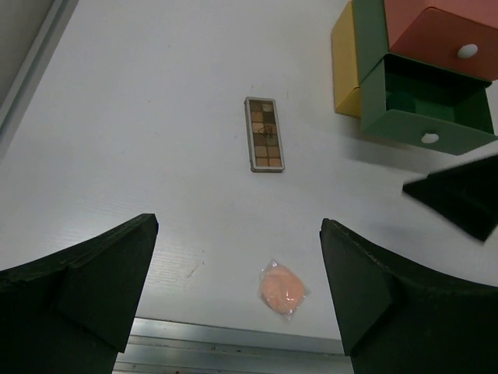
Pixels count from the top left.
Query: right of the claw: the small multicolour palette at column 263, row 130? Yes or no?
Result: yes
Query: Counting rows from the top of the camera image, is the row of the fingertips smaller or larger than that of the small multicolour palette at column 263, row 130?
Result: larger
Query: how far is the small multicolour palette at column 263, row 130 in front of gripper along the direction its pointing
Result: 30.2 cm
